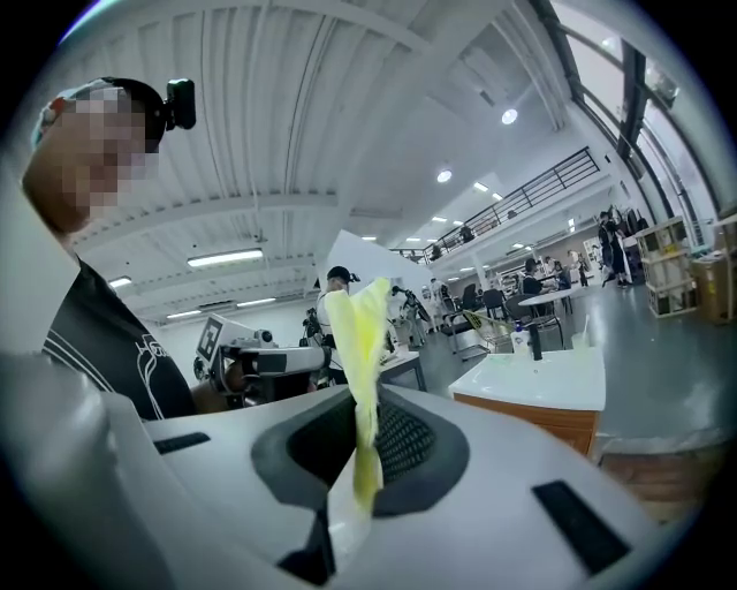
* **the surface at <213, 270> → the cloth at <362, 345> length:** 170 in
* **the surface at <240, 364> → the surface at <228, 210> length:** 92 in
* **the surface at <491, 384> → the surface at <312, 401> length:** 32 in
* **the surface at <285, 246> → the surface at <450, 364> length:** 140 in
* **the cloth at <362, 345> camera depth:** 3 in
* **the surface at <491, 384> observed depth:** 23 in
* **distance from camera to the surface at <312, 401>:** 3 in
